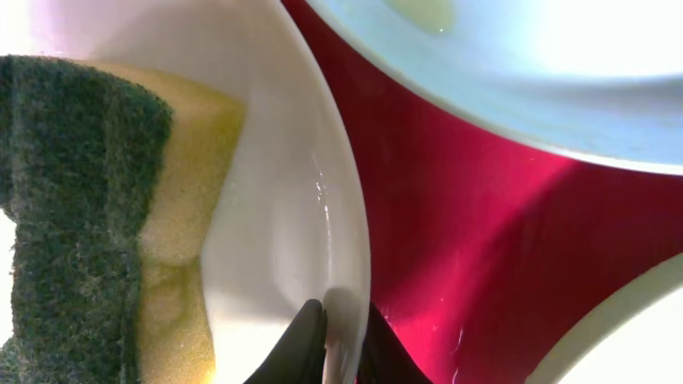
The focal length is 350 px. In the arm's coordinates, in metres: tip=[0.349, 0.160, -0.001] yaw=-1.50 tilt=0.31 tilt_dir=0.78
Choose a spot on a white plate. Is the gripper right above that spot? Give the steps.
White plate: pixel (285, 254)
Going straight down, the gripper lands at: (337, 317)
Offset right in the picture ~ -0.017 m
Offset up in the picture ~ 0.014 m
Picture right, in the arm's axes = (cos(yaw), sin(yaw)) = (cos(-1.50), sin(-1.50)) = (0.071, -0.997)
Picture up, in the arm's axes = (-sin(yaw), cos(yaw)) = (0.997, 0.071)
Move = offset right * picture right + offset up * picture up = -0.017 * (0.071, -0.997) + 0.014 * (0.997, 0.071) = (0.013, 0.018) m
Target = tip + move = (0.349, 0.160) + (0.013, 0.018) = (0.362, 0.178) m
Distance to move = sqrt(0.013**2 + 0.018**2) = 0.022 m
Lined up (within 0.02 m)? 0.022 >= 0.02, so no
